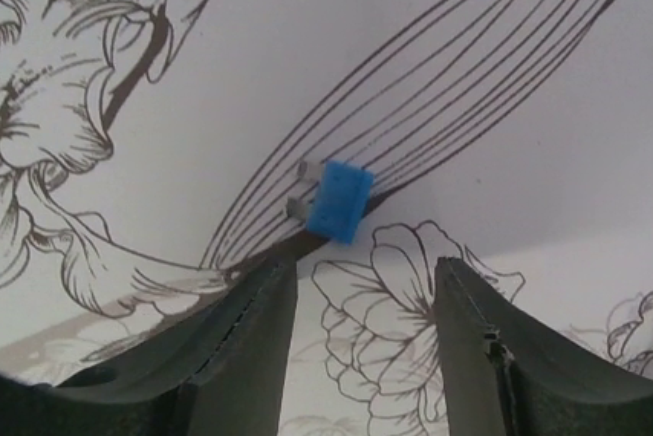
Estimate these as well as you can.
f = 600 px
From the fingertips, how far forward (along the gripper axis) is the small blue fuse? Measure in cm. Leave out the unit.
1.2
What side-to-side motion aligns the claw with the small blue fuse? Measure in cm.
0.5 to the left
